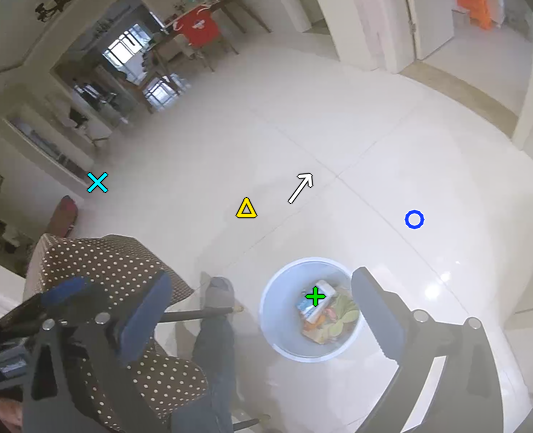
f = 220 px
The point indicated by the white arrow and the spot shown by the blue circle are 51.0 centimetres apart.
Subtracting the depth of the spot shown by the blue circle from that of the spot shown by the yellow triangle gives 37.8 centimetres.
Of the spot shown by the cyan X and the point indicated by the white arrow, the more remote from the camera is the spot shown by the cyan X.
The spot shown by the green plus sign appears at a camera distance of 64.8 centimetres.
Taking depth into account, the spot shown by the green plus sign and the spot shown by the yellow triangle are 58.7 centimetres apart.
